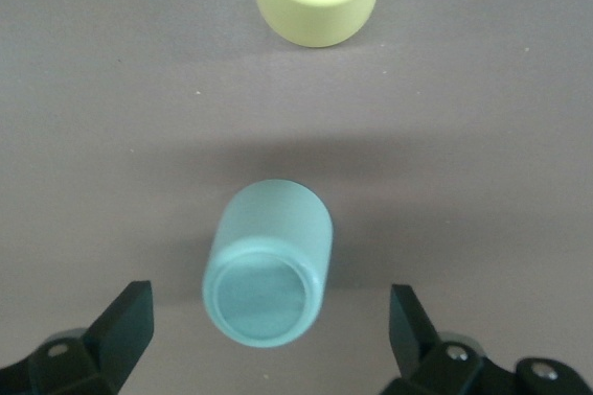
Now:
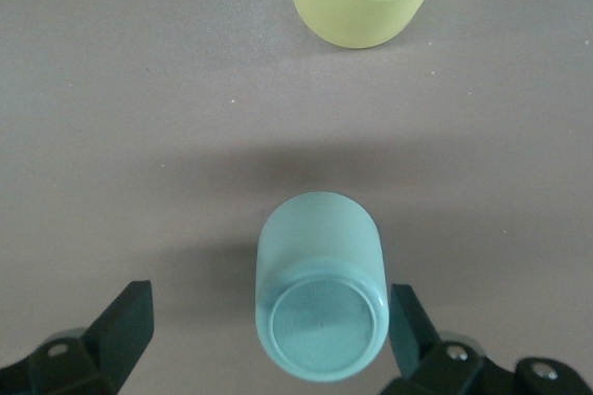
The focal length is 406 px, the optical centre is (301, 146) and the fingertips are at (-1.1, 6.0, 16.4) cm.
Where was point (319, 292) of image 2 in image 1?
[259, 268]
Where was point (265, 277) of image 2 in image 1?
[214, 255]
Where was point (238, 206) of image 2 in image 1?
[203, 191]
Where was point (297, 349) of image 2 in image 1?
[239, 318]
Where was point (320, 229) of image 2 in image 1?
[269, 213]
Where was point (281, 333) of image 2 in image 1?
[225, 304]
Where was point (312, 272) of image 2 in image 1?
[253, 250]
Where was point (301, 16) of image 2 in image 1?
[263, 15]
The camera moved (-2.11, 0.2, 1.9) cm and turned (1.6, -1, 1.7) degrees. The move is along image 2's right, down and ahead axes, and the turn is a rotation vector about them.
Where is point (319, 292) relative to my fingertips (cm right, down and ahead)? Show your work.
In image 1: (259, 268)
Lens distortion: small
With the camera's turn undone = (259, 268) rotated by (-1.6, 1, -1.7) degrees = (270, 281)
Shift in x = 270 − 319 = -49 px
Pixels from centre = 270 − 301 = -31 px
Depth = (focal length × move right − pixels from centre × move ahead) ÷ shift = (406 × (-2.11) − (-31) × 1.9) ÷ (-49) = (-856.66 − (-58.9)) ÷ (-49) = -797.76 ÷ (-49) = 16.3 cm
Right of the camera = (x − centre x) × depth ÷ focal length = (319 − 301) × 16.3 ÷ 406 = 0.7 cm
Down from the camera = (y − centre y) × depth ÷ focal length = (292 − 146) × 16.3 ÷ 406 = 5.9 cm
From the fingertips = (right, down, depth) − fingertips = (0.7, 5.9, 16.3) − (-1.1, 6.0, 16.4) = (1.8, -0.1, -0.1) cm
Is that point where the fingertips would close? yes
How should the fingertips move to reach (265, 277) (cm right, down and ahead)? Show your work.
In image 1: (214, 255)
Lens distortion: small
With the camera's turn undone = (214, 255) rotated by (-1.6, 1, -1.7) degrees = (224, 269)
Shift in x = 224 − 265 = -41 px
Pixels from centre = 224 − 301 = -77 px
Depth = (focal length × move right − pixels from centre × move ahead) ÷ shift = (406 × (-2.11) − (-77) × 1.9) ÷ (-41) = (-856.66 − (-146.3)) ÷ (-41) = -710.36 ÷ (-41) = 17.3 cm
Right of the camera = (x − centre x) × depth ÷ focal length = (265 − 301) × 17.3 ÷ 406 = -1.5 cm
Down from the camera = (y − centre y) × depth ÷ focal length = (277 − 146) × 17.3 ÷ 406 = 5.6 cm
From the fingertips = (right, down, depth) − fingertips = (-1.5, 5.6, 17.3) − (-1.1, 6.0, 16.4) = (-0.4, -0.4, 0.9) cm
Is that point where the fingertips would close? maybe
